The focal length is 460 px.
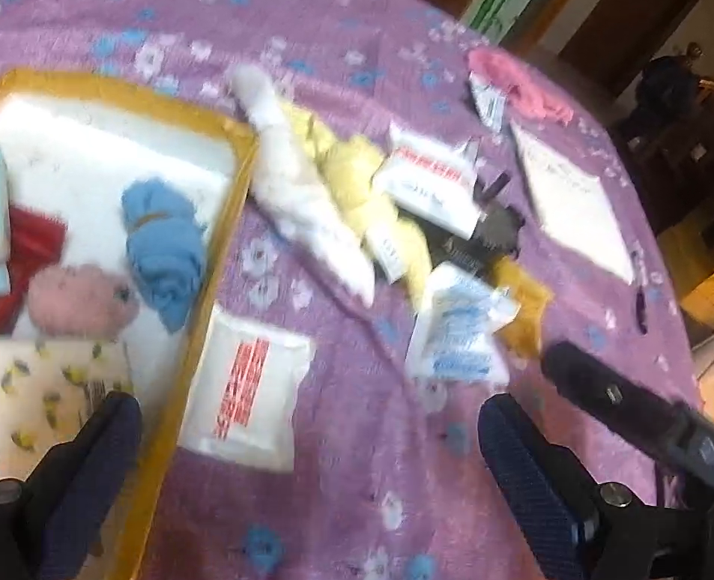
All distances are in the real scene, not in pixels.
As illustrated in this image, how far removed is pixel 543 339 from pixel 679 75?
3258mm

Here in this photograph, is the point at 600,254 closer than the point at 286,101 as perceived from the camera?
No

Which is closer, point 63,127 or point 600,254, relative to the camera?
point 63,127

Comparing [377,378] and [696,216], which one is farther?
[696,216]

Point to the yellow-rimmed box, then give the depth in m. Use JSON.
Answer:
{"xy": [211, 275], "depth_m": 0.210}

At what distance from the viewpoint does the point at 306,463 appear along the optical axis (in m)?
0.220

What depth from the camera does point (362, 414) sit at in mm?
250

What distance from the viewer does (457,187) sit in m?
0.297

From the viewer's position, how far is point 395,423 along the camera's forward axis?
0.840ft

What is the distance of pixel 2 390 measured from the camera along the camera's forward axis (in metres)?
0.131

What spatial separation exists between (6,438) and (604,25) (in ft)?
16.310

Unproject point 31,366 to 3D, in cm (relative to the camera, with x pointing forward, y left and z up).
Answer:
(14.3, 12.3, -3.1)

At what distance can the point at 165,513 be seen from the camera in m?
0.175

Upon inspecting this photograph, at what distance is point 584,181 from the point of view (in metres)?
0.584

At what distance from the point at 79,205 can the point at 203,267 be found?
0.325 feet

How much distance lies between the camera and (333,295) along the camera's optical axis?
0.284 metres

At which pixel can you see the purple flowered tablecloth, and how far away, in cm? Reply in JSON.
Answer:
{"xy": [317, 536], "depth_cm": 19.8}

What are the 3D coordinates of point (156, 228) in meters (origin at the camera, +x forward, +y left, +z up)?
(0.208, 0.097, 0.030)

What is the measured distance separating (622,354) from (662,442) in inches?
12.42
